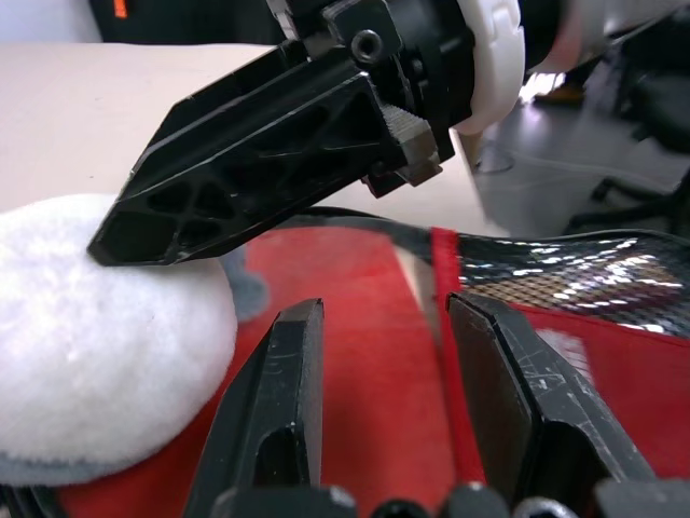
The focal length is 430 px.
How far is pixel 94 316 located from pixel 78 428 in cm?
2.4

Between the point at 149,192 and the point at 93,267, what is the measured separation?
0.023m

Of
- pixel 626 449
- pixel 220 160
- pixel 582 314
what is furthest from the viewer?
pixel 582 314

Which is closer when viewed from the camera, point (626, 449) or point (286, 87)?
point (626, 449)

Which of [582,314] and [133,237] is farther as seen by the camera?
[582,314]

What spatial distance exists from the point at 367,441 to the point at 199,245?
84 mm

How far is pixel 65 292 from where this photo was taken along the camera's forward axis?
87 mm

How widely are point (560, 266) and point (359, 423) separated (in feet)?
0.375

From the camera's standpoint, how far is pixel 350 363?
159mm

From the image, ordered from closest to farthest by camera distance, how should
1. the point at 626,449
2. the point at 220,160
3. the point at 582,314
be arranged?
the point at 626,449 < the point at 220,160 < the point at 582,314

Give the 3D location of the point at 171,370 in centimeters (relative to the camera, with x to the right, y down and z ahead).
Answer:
(-4.0, 2.5, 9.7)

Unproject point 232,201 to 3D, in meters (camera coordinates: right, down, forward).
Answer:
(-0.024, -0.013, 0.091)

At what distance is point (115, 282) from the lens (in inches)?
3.66

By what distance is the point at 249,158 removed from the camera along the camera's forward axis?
86 millimetres

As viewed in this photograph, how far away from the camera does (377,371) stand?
0.157 m

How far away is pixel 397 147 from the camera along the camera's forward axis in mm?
97

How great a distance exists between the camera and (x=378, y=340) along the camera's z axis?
16.7cm

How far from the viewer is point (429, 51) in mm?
101

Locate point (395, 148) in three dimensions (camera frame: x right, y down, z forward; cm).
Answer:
(1.2, -2.6, 9.7)

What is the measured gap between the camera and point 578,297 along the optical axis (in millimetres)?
175

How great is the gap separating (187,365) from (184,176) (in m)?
0.044

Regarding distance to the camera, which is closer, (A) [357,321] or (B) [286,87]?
(B) [286,87]

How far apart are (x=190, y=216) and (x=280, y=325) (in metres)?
0.033
